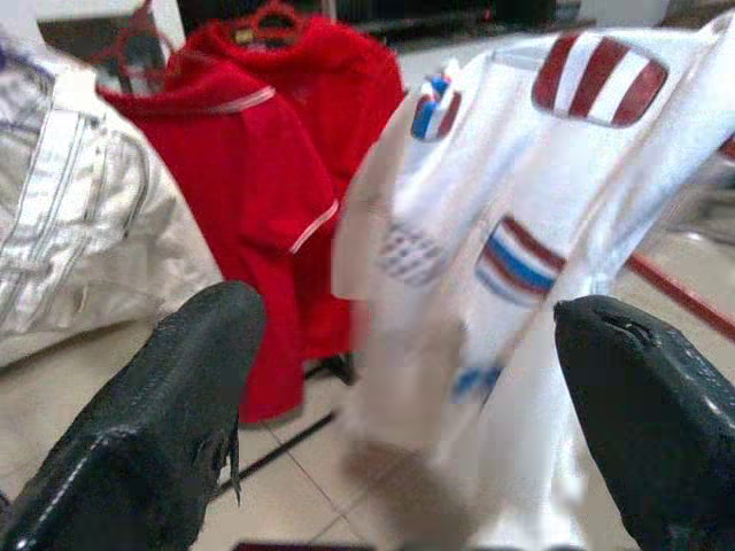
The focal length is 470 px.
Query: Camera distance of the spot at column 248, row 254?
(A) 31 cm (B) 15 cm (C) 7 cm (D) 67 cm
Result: (D)
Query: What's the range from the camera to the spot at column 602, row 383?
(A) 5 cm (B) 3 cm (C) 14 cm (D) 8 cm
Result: (D)
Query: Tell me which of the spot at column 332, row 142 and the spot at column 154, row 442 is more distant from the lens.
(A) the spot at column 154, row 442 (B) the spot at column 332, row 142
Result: (B)
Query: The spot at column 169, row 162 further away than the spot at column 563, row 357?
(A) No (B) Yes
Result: (B)
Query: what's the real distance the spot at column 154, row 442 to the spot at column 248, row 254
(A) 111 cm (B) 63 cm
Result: (B)
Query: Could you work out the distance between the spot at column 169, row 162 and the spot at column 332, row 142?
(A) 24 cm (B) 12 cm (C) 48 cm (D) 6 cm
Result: (A)
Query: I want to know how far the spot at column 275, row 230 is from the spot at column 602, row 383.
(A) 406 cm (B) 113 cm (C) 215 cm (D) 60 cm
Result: (D)
